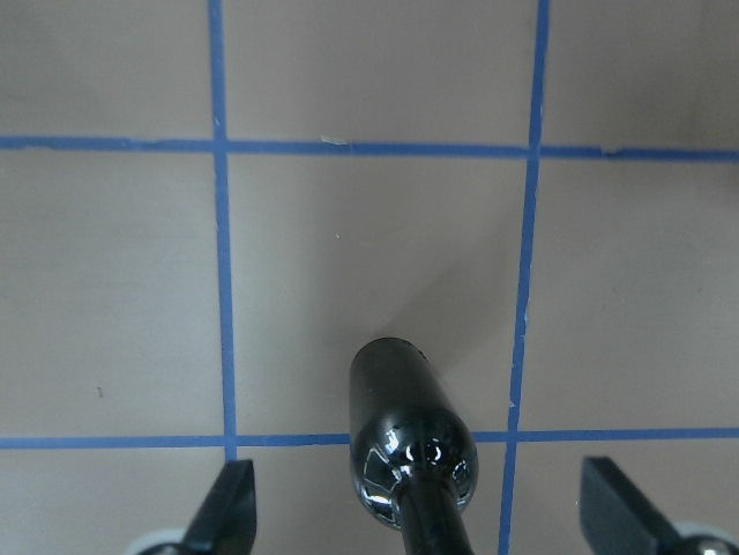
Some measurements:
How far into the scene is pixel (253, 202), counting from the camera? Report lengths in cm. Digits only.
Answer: 42.6
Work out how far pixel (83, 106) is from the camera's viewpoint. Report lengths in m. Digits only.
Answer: 0.405
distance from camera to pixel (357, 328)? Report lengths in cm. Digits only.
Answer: 44.9
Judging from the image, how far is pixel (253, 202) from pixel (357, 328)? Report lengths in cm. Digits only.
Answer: 13.3
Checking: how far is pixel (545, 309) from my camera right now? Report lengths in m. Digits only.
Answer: 0.457
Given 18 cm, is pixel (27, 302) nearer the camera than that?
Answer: no
